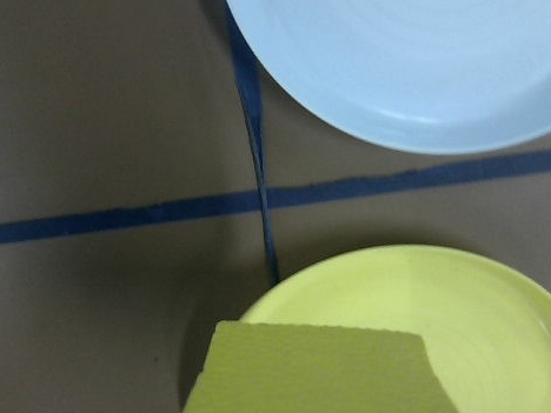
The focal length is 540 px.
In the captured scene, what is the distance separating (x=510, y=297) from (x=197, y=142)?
16.3 centimetres

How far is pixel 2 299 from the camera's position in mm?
275

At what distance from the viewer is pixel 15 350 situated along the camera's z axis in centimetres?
28.3

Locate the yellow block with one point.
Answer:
(324, 412)

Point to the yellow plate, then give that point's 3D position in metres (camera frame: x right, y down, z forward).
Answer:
(506, 341), at (0.112, 0.065, 0.261)

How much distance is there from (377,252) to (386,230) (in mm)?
13

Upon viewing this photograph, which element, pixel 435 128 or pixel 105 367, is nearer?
pixel 435 128

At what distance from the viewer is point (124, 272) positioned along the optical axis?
268 millimetres

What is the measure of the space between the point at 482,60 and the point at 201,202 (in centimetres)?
13.8

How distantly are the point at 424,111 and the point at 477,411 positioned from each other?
15.3 centimetres

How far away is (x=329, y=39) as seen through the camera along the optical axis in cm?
23.2

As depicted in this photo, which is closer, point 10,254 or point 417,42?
point 417,42

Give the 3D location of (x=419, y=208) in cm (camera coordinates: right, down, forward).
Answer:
(6.7, 0.1, 25.2)

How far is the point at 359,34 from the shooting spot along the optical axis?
0.23 meters

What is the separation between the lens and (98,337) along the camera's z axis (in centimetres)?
27.7

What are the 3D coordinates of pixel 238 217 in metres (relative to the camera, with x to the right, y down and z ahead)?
(-0.018, 0.005, 0.257)

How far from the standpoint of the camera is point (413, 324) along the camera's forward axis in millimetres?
262

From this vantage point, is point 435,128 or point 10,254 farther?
point 10,254

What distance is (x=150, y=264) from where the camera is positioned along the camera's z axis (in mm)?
266
